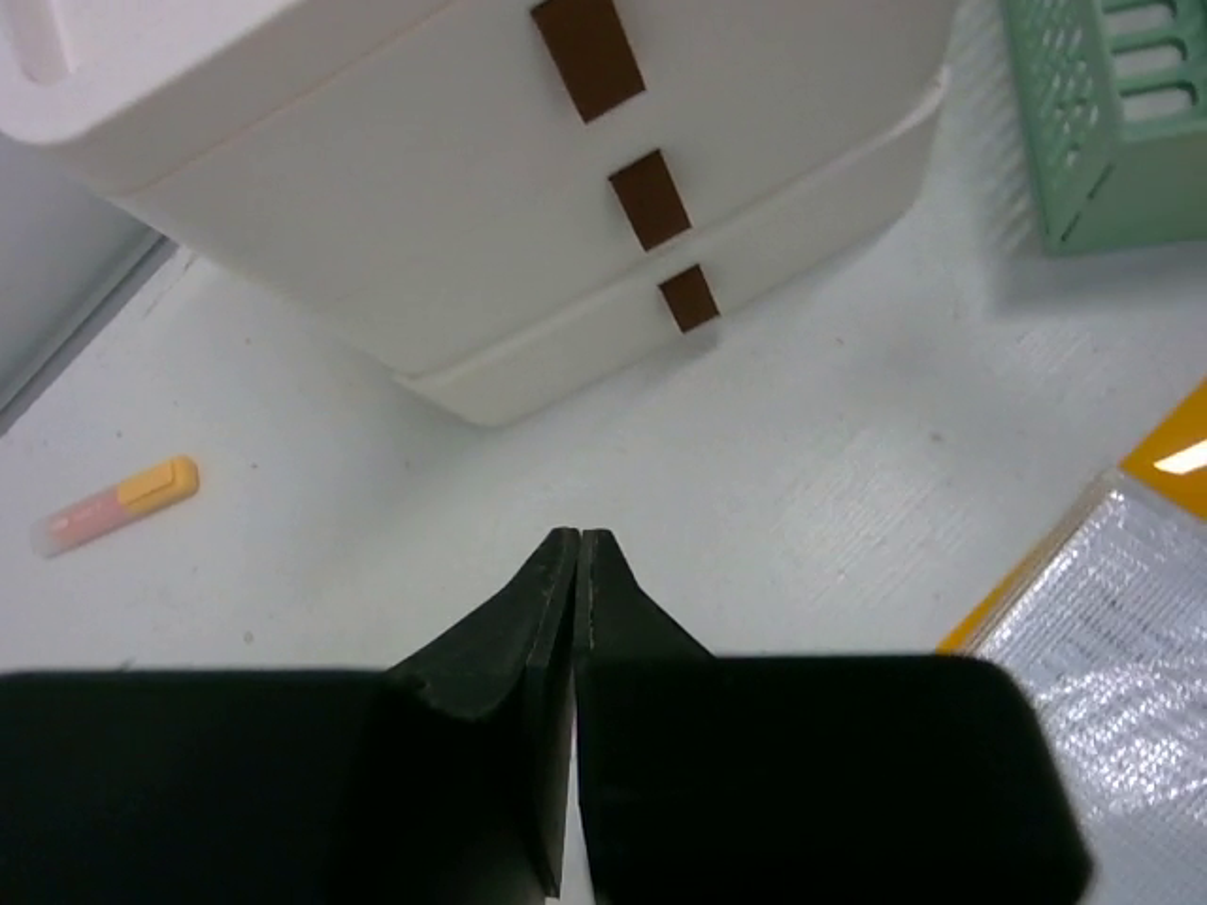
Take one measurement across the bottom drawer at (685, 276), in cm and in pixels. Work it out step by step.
Real size ≈ 24.3 cm
Edge pixels: (449, 408), (930, 140)
Apparent size = √((930 − 449)² + (408 − 140)²) = 551 px
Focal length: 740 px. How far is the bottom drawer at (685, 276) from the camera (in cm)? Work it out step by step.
Distance from the camera = focal length × real size / apparent size = 740 × 24.3 / 551 = 32.6 cm
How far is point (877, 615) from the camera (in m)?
0.325
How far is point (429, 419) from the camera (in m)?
0.404
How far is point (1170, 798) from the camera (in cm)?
27.4
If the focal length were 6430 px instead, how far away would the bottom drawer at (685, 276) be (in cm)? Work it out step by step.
Distance from the camera = focal length × real size / apparent size = 6430 × 24.3 / 551 = 283.6 cm
